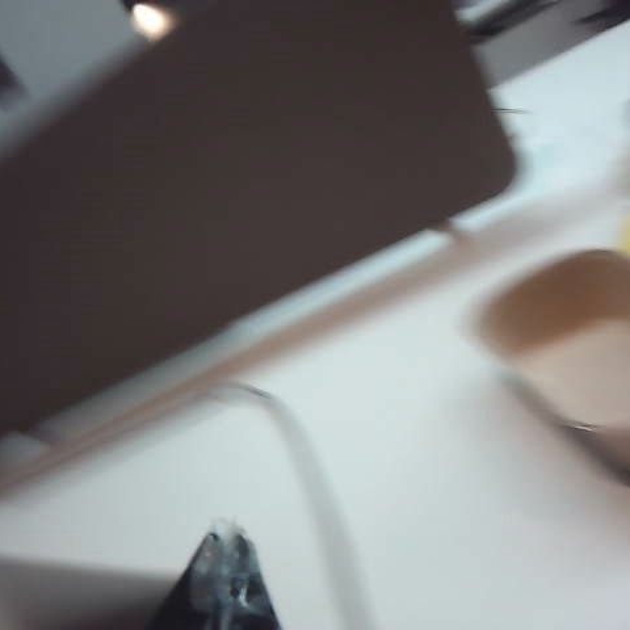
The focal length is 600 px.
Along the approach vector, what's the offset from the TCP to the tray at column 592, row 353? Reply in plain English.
Along the tool axis, the tray at column 592, row 353 sits beyond the tool tip by 24.9 centimetres.
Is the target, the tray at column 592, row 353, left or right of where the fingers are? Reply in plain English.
Measured against the claw, the tray at column 592, row 353 lies right.
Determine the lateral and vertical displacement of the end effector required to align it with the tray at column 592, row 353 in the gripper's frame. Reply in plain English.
The sideways and vertical offset from the gripper's axis to the tray at column 592, row 353 is 20.1 centimetres right and 13.6 centimetres down.
